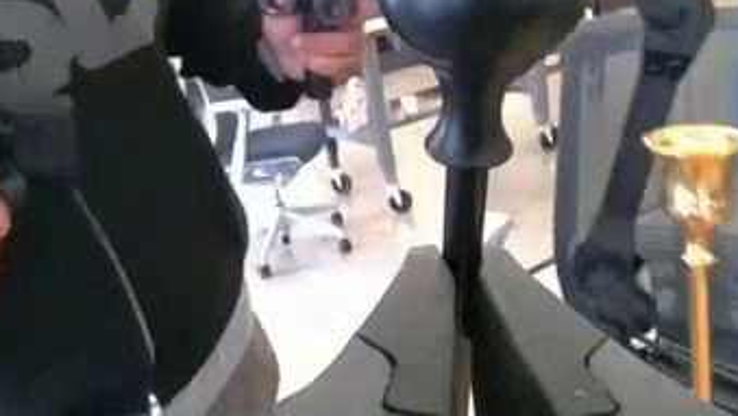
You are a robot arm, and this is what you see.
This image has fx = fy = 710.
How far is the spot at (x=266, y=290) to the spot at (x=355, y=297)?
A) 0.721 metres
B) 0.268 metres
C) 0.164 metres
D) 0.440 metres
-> D
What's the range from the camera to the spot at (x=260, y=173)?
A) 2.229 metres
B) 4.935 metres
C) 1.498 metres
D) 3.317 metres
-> D
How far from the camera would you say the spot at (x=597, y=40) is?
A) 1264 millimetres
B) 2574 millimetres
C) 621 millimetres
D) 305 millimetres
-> A
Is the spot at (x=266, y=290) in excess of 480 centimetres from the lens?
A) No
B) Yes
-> A
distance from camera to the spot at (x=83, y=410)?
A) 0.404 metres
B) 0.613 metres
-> B
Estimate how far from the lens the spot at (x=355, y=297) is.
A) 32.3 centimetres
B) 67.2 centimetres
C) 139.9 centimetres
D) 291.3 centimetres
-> D
